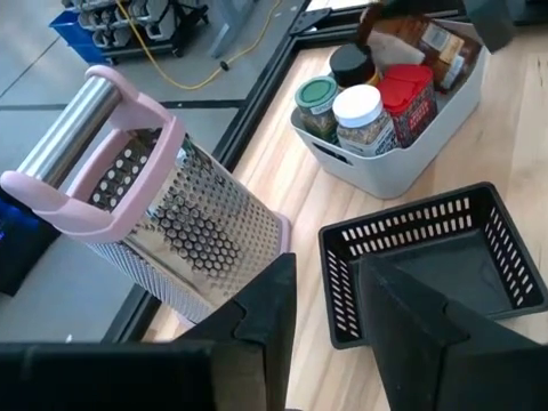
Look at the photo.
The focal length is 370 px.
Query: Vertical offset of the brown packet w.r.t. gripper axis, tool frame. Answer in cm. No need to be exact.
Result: up by 10
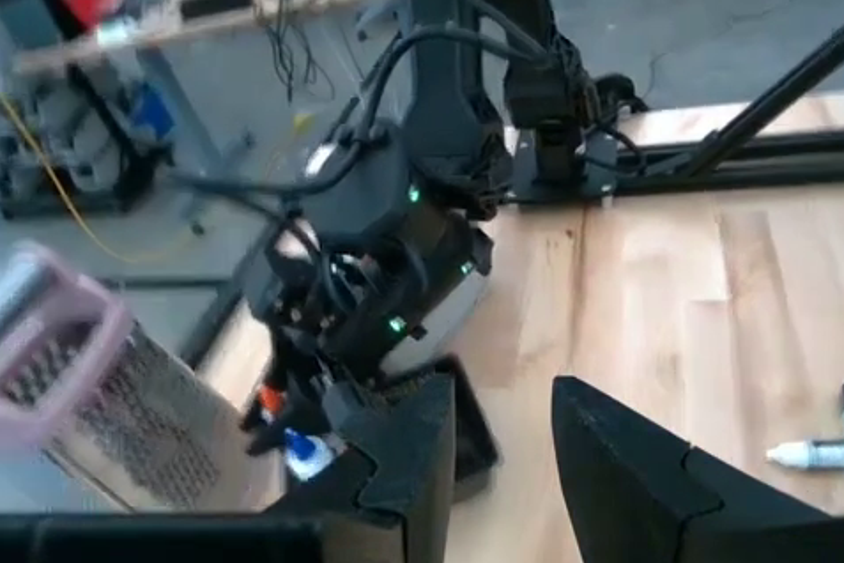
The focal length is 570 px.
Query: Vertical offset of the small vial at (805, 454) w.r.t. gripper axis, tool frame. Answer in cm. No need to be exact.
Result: down by 17
